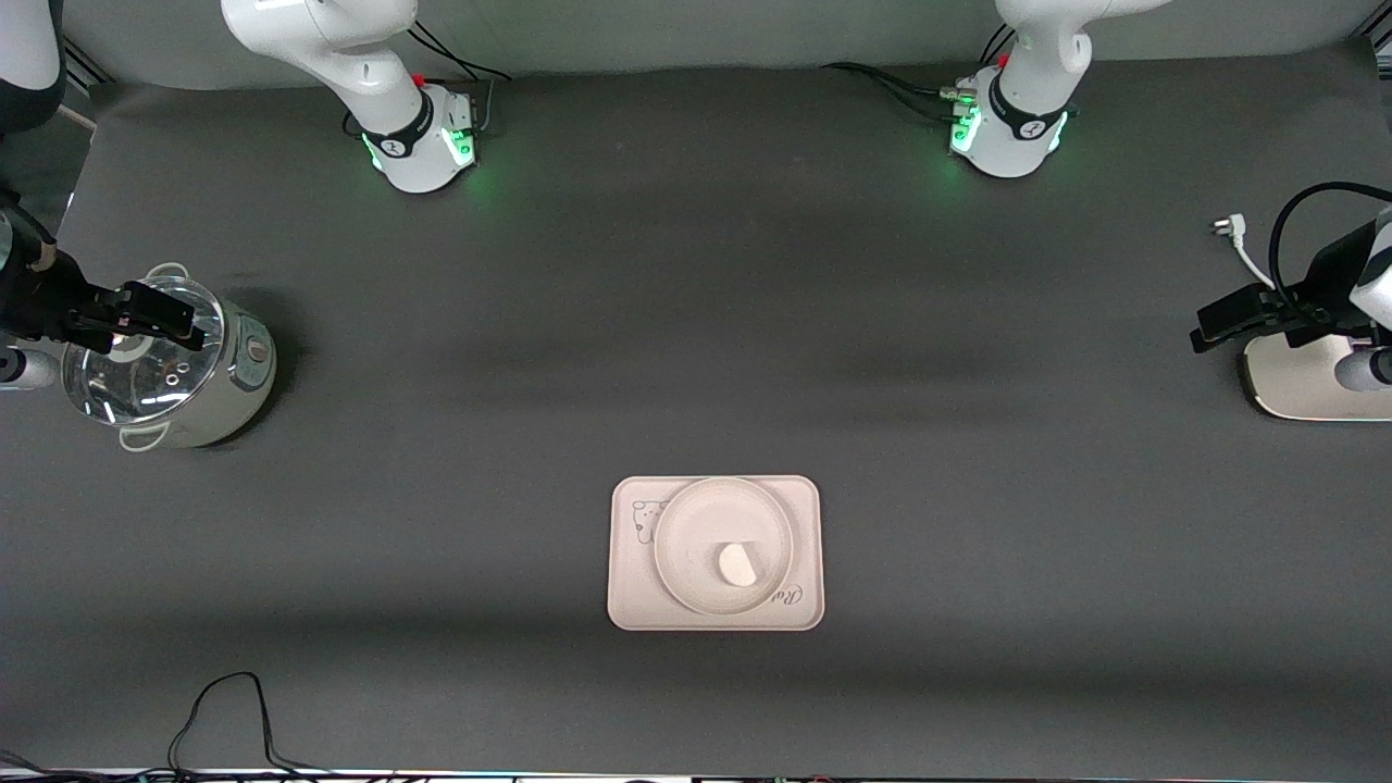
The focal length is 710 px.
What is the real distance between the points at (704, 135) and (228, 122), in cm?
90.8
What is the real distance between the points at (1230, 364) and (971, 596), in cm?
55.3
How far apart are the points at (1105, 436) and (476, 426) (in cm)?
95.5
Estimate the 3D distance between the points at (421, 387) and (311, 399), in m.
0.18
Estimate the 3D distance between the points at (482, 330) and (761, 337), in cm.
45.9
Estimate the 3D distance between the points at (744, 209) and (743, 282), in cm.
13.6
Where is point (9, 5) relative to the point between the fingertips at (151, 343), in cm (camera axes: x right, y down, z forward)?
10.8, -18.4, -25.1
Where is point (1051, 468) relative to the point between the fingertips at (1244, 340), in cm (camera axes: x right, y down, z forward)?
1.8, 15.9, 39.2
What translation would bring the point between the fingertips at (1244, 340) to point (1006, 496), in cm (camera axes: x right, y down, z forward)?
-5.3, 19.9, 38.0
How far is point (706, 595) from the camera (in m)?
1.00
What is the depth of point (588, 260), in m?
1.21
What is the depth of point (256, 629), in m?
1.02
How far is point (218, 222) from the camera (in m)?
1.27
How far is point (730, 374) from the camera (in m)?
1.12
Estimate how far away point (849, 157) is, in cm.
124.9
